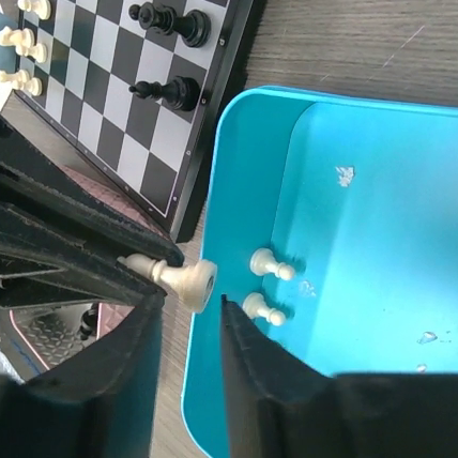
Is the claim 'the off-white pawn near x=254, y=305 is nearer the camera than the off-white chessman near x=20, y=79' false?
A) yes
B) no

B) no

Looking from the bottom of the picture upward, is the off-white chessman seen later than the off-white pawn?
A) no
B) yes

B) yes

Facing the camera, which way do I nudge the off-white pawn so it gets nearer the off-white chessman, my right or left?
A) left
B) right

B) right

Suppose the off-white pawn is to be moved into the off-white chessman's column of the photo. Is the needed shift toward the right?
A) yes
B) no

B) no

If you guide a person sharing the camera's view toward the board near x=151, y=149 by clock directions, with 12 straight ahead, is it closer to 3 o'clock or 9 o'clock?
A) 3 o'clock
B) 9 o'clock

B) 9 o'clock

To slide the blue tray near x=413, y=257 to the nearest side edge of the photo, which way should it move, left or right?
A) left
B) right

B) right

